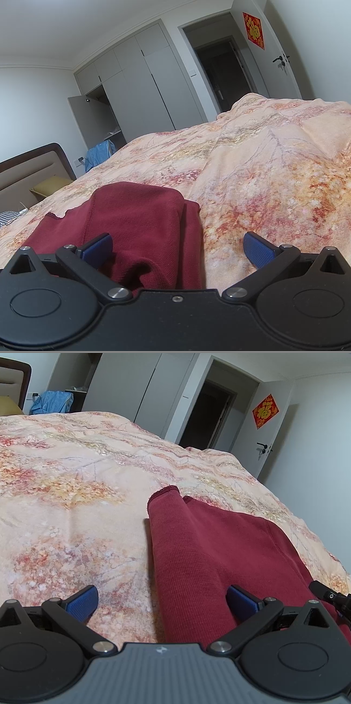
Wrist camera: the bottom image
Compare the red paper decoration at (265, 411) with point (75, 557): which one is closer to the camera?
point (75, 557)

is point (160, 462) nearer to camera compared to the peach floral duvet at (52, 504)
no

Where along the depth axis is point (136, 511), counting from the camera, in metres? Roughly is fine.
0.26 m

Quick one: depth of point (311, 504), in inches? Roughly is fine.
67 in

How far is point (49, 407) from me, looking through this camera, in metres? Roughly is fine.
1.79 m

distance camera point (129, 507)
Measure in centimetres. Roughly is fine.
27 cm

